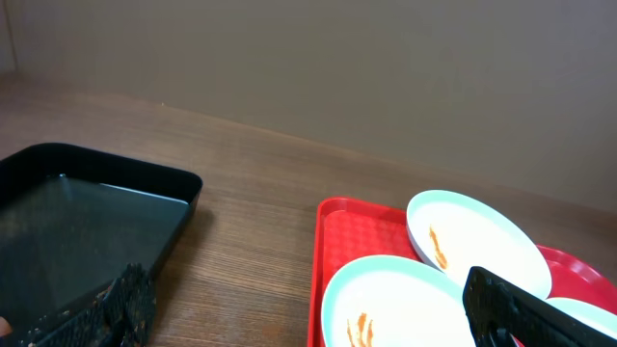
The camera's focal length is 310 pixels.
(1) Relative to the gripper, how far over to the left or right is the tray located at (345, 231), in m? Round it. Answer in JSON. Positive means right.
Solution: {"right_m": 0.05}
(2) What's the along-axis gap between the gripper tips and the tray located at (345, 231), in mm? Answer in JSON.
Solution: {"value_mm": 252}
